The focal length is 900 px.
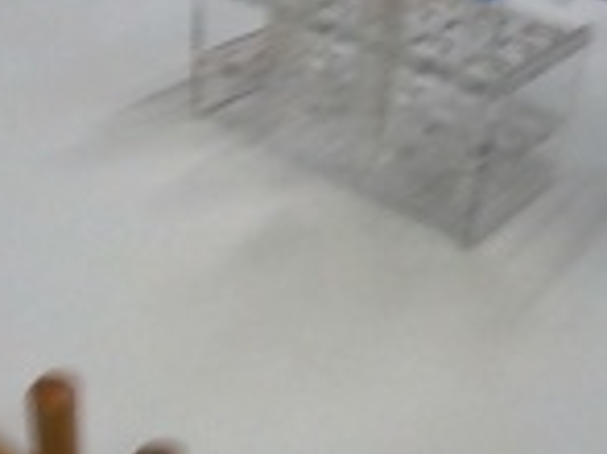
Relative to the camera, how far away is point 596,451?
0.899 feet

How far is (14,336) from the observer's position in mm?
298

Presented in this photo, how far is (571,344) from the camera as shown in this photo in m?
0.315

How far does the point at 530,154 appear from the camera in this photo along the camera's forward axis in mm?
375

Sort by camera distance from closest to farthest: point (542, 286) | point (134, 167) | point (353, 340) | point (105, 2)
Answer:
point (353, 340), point (542, 286), point (134, 167), point (105, 2)

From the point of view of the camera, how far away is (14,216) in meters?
0.355

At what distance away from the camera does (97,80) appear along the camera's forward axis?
456 mm

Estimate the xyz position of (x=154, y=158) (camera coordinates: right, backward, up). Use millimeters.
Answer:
(-65, -398, 30)

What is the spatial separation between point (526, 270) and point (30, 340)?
0.612ft

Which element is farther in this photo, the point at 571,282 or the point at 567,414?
the point at 571,282

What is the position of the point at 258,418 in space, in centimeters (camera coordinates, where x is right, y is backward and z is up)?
(-1.4, -27.5, -5.9)

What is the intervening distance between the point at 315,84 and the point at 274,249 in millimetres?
78

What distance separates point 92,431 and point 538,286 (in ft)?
0.572

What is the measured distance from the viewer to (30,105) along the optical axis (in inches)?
16.92

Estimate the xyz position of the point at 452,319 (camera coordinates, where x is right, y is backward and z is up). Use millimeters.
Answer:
(54, -322, -34)

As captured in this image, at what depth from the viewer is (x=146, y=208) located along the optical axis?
36.6cm

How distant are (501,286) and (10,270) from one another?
0.597 ft

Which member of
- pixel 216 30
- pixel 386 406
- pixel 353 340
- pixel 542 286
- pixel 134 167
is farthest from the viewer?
pixel 216 30

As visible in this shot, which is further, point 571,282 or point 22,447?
point 571,282

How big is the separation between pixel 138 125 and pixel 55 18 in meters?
0.136

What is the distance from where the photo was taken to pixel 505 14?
386 millimetres

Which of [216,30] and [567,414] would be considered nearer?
[567,414]

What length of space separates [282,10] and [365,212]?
0.091 metres
